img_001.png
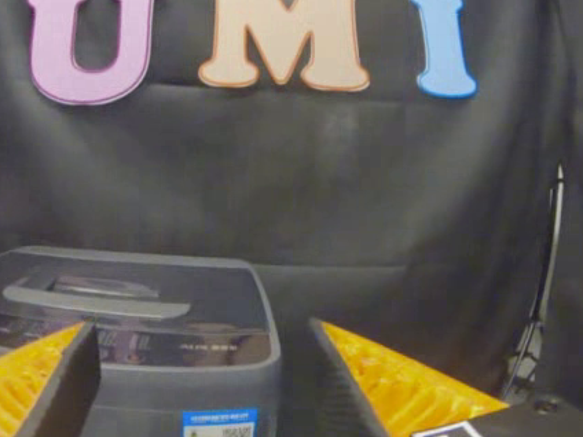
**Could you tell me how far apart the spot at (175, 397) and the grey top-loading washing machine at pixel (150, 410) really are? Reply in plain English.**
Around 24 mm.

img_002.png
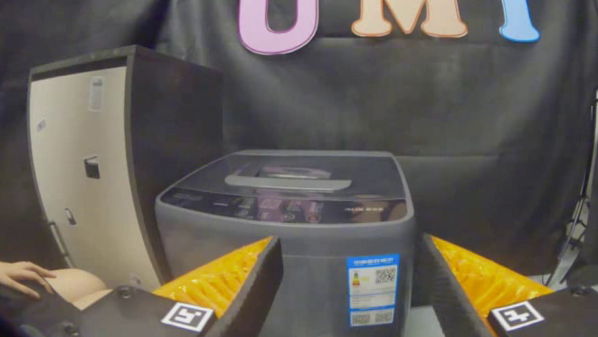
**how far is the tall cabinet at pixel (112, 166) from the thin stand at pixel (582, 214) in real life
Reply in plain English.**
About 1306 mm, straight-line.

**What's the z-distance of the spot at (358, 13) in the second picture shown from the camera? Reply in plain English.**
Roughly 691 mm from the viewpoint.

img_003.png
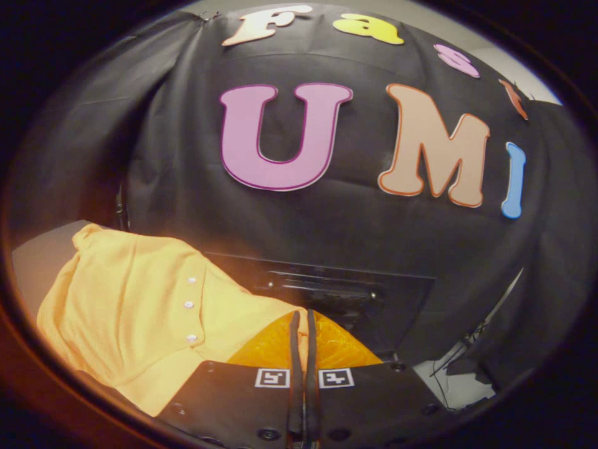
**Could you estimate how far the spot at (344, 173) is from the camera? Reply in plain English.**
That's 404 mm.

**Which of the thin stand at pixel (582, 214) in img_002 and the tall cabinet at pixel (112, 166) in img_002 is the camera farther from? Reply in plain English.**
The more distant is the thin stand.

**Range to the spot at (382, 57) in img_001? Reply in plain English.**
Estimated at 837 mm.

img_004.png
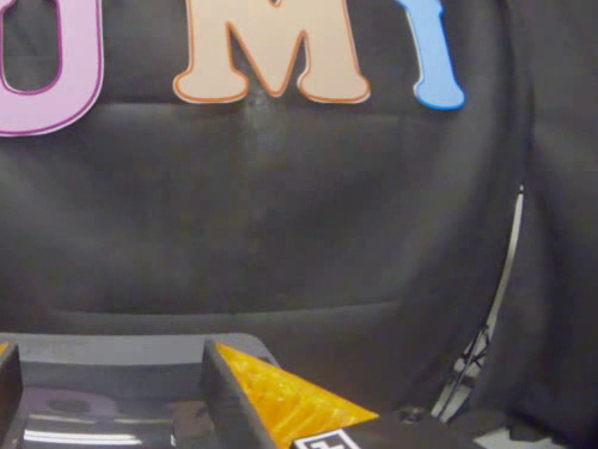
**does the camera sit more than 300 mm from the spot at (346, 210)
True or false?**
True.

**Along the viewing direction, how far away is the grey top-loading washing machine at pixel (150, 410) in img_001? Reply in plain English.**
Estimated at 316 mm.

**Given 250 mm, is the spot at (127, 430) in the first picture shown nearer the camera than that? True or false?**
False.

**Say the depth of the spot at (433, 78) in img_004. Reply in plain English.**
About 680 mm.

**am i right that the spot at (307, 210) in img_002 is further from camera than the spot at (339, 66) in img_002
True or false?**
False.

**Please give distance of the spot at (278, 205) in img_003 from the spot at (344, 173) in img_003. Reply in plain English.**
Looks like 165 mm.

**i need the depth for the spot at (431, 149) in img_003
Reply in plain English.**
The spot at (431, 149) in img_003 sits about 346 mm away.

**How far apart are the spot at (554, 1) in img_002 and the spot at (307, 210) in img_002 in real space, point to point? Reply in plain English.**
About 1020 mm apart.

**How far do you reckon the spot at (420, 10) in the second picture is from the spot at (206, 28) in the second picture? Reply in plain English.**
Estimated: 678 mm.

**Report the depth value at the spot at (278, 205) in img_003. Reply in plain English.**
I'd say 455 mm.

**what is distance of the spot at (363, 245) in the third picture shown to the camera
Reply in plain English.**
The depth is 450 mm.

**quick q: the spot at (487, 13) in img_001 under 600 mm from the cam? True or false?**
False.

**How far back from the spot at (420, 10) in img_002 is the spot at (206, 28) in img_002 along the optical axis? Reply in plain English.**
Depth difference is 197 mm.

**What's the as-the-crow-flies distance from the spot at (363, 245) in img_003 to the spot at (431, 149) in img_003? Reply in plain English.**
About 299 mm.

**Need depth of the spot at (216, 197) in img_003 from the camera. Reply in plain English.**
I'd say 480 mm.

